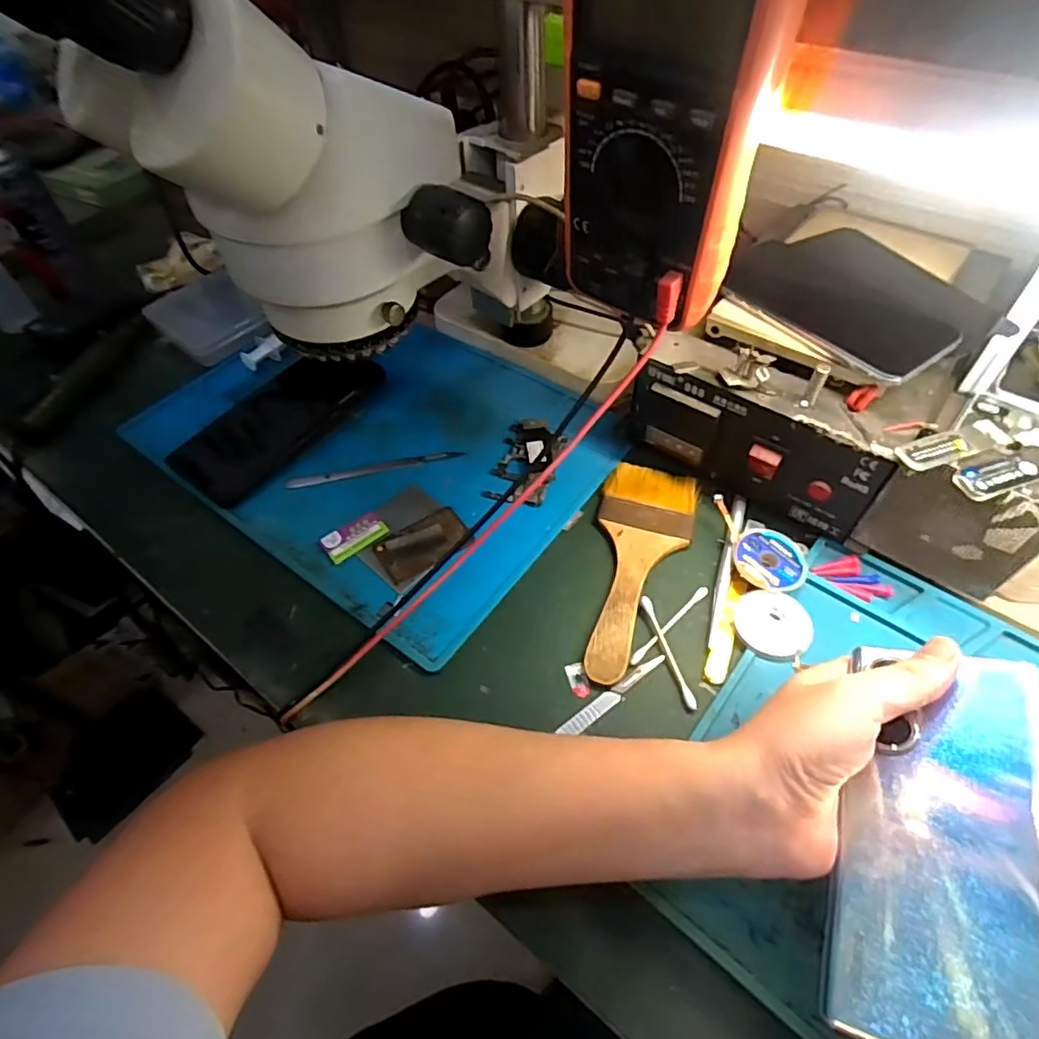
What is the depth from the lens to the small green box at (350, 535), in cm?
40.2
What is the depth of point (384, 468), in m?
0.444
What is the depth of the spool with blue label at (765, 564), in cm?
37.3
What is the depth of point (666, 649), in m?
0.342
